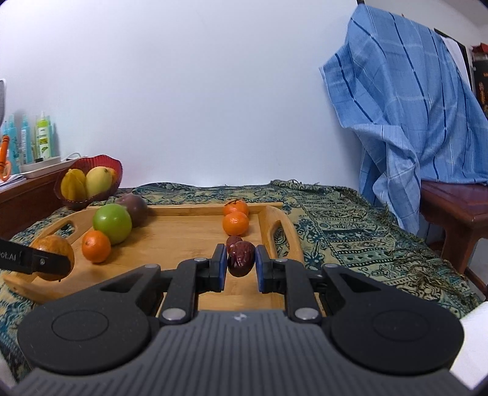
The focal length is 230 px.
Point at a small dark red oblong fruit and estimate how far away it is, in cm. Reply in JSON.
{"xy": [239, 260], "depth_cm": 13.1}
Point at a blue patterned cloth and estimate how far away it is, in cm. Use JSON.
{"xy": [395, 84], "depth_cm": 49.0}
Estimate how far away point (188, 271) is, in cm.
8.6
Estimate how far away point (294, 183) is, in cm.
61.0
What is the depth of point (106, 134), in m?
0.702
